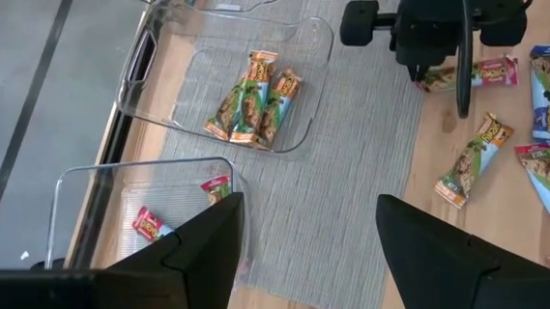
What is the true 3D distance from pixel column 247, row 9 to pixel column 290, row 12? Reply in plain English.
Approximately 7.2 centimetres.

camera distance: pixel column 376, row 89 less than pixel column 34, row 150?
Yes.

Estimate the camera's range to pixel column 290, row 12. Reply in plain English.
The depth is 49.6 centimetres.

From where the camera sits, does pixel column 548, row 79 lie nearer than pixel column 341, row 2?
Yes.

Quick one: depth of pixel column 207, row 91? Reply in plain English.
It's 49.7 centimetres away.

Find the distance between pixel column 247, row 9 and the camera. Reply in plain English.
It's roughly 51.3 centimetres from the lens.

